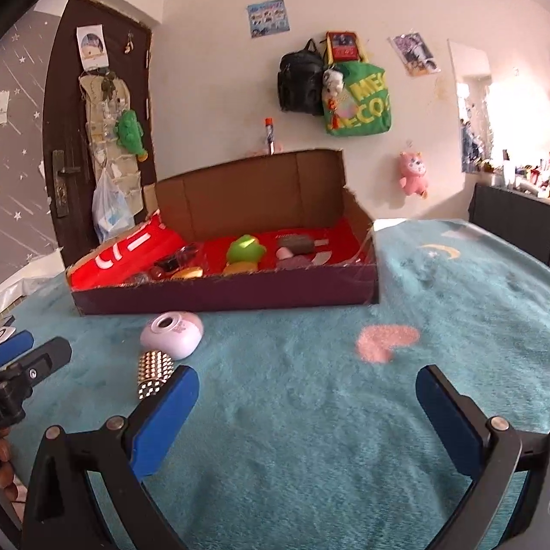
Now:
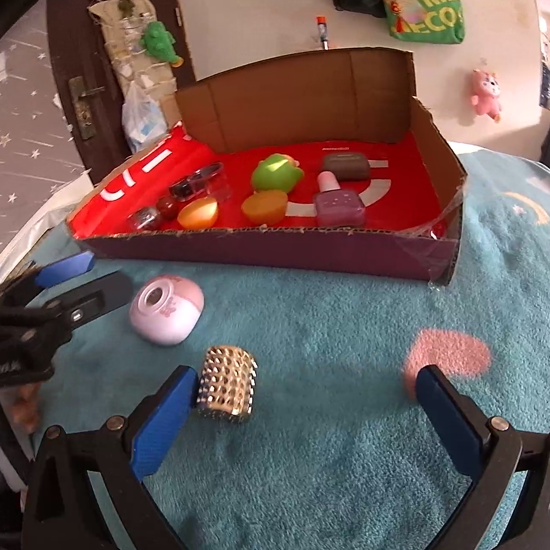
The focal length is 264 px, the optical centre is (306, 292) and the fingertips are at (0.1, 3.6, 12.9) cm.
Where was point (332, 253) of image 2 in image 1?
[295, 288]
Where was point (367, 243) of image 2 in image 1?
[317, 276]
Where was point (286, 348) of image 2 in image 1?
[270, 350]
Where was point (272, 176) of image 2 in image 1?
[244, 250]
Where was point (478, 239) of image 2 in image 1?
[399, 274]
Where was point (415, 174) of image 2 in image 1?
[348, 245]
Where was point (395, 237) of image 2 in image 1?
[334, 267]
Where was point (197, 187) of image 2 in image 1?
[182, 262]
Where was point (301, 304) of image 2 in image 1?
[276, 326]
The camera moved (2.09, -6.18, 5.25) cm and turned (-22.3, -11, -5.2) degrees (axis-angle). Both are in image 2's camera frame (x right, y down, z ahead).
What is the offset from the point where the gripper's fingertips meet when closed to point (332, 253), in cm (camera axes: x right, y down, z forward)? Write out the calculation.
In image 1: (295, 288)
Lens distortion: small
With the camera's turn undone = (295, 288) rotated by (22.3, 11, 5.2) degrees = (353, 180)
Shift in y = 180 - 253 = -73 px
Pixels from centre = 180 - 292 = -112 px
Depth = (focal length * move down - pixels from centre * move ahead) / shift = (264 * (-6.18) - (-112) * 5.25) / (-73) = (-1631.52 - (-588)) / (-73) = -1043.52 / (-73) = 14.3 cm
Right of the camera = (x - centre x) * depth / focal length = (332 - 306) * 14.3 / 264 = 1.4 cm
Down from the camera = (y - centre y) * depth / focal length = (253 - 292) * 14.3 / 264 = -2.1 cm
From the fingertips = (right, down, depth) - fingertips = (1.4, -2.1, 14.3) - (0.1, 3.6, 12.9) = (1.3, -5.7, 1.4) cm
Between the fingers? no
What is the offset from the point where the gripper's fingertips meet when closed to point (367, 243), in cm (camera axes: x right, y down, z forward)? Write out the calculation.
In image 1: (317, 276)
Lens distortion: small
With the camera's turn undone = (317, 276) rotated by (22.3, 11, 5.2) degrees = (380, 166)
Shift in y = 166 - 243 = -77 px
Pixels from centre = 166 - 292 = -126 px
Depth = (focal length * move down - pixels from centre * move ahead) / shift = (264 * (-6.18) - (-126) * 5.25) / (-77) = (-1631.52 - (-661.5)) / (-77) = -970.02 / (-77) = 12.6 cm
Right of the camera = (x - centre x) * depth / focal length = (367 - 306) * 12.6 / 264 = 2.9 cm
Down from the camera = (y - centre y) * depth / focal length = (243 - 292) * 12.6 / 264 = -2.3 cm
From the fingertips = (right, down, depth) - fingertips = (2.9, -2.3, 12.6) - (0.1, 3.6, 12.9) = (2.8, -5.9, -0.3) cm
Between the fingers? no
